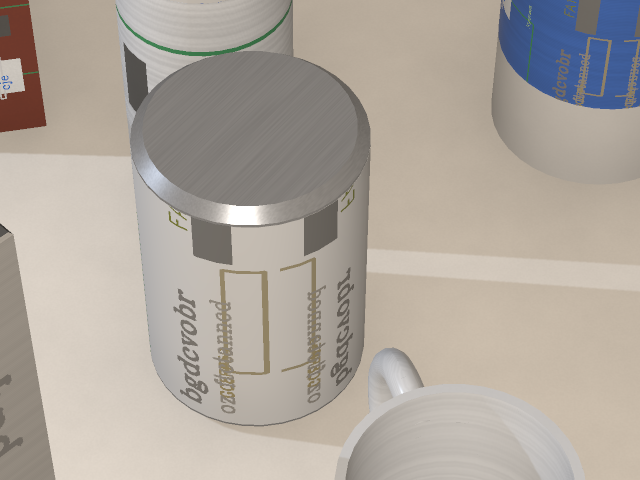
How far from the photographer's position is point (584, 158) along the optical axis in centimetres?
73.3

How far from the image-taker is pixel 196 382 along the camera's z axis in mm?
655

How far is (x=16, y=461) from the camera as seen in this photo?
51.9cm

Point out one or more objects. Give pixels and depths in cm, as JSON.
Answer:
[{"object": "can", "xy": [253, 234], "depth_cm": 59.1}]

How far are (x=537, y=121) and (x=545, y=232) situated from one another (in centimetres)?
4.1

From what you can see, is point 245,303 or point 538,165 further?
point 538,165

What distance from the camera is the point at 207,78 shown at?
0.622 meters

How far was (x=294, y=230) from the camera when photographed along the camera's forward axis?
594 millimetres

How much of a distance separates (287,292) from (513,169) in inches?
6.39

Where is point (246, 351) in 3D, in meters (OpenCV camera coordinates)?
(-0.023, 0.036, 0.634)

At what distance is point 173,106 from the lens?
61.4 cm

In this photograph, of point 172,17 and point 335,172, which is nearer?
point 335,172

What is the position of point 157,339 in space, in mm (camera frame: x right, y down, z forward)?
(-54, 33, 660)

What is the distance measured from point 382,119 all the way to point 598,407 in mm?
153

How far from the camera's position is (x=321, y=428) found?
67.0cm

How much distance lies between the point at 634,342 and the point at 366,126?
0.472ft

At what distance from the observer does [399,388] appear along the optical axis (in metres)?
0.588

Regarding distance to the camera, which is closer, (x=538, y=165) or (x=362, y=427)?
(x=362, y=427)
